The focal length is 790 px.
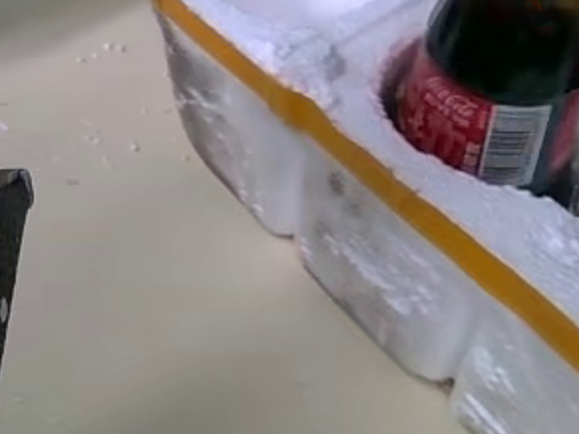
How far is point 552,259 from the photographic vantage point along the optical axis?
201 mm

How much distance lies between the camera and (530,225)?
0.677 feet

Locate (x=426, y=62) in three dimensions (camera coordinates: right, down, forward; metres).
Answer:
(0.038, -0.044, 0.225)

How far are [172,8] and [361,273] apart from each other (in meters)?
0.111

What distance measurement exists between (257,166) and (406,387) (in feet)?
0.310

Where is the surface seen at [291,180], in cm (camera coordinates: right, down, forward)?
(0.0, -1.3, 27.1)

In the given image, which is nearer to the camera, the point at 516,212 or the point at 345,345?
the point at 516,212

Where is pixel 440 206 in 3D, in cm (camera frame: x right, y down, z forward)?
(3.8, -0.3, 20.8)

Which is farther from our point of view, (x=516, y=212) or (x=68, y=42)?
(x=68, y=42)

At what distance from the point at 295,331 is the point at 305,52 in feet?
0.376

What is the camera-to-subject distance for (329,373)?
0.293 m

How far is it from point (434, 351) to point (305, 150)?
0.247 feet

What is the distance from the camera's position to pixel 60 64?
1.249 feet

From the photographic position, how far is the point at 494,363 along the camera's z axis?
0.754ft

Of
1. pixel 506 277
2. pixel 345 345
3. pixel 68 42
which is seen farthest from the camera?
pixel 68 42

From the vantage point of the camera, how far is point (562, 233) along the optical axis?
20.7 centimetres

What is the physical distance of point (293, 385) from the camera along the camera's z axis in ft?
0.951

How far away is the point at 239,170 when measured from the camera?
0.991 feet

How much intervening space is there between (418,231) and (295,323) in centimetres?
9.5

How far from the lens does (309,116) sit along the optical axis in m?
0.234

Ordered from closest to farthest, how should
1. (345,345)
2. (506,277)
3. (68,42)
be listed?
(506,277) < (345,345) < (68,42)

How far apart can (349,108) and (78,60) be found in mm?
203
